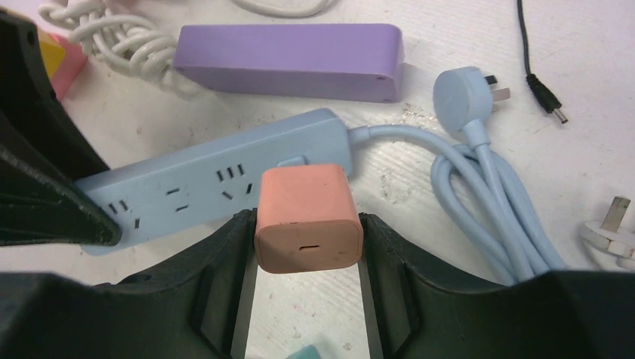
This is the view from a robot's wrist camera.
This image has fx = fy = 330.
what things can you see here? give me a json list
["orange-pink block", "light-blue power strip with cord and plug", "purple block", "black cable with a barrel connector", "white coiled cord", "white plug", "black gripper fingers"]
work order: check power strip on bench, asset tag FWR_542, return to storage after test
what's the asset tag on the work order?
FWR_542
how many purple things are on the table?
just one
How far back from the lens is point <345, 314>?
22.2 centimeters
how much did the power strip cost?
can't tell from the photo
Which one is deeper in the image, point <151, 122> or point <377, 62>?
point <151, 122>
